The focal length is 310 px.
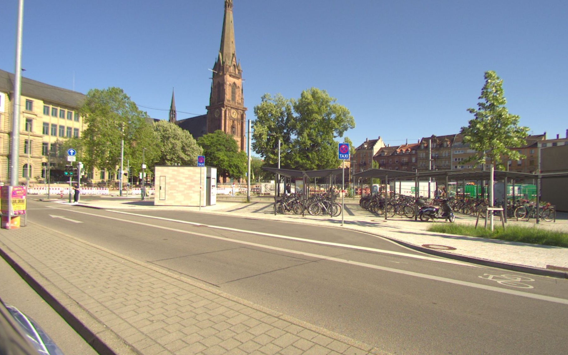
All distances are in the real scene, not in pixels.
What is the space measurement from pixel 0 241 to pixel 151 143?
62366 mm

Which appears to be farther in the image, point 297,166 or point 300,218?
point 297,166

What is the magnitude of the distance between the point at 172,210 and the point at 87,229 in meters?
8.64

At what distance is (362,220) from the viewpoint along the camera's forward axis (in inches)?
616

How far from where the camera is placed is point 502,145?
1057 centimetres

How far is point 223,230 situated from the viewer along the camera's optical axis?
36.8 feet

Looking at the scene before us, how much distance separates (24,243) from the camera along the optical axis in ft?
23.3

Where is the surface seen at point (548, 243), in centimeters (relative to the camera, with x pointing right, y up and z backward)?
(766, -185, -912)

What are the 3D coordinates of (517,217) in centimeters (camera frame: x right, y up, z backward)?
(1276, -213, -1722)

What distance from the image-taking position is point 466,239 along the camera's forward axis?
31.4 ft

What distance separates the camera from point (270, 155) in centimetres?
6361

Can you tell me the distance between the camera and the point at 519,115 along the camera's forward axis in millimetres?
10929

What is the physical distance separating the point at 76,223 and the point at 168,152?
2392 inches

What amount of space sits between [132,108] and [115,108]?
3100 millimetres

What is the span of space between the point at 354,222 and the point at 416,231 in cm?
346

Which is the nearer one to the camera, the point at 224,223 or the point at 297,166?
the point at 224,223

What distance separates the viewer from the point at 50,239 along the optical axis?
298 inches

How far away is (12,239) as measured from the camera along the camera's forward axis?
7.75 m

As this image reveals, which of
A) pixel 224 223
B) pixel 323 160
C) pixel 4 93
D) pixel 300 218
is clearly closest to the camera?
pixel 224 223

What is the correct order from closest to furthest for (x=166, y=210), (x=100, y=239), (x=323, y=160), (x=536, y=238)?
(x=100, y=239)
(x=536, y=238)
(x=166, y=210)
(x=323, y=160)

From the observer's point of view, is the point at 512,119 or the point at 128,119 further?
the point at 128,119

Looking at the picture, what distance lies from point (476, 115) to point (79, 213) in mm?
20255

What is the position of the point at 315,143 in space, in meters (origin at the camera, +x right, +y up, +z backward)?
(6.06, 6.28, -59.29)
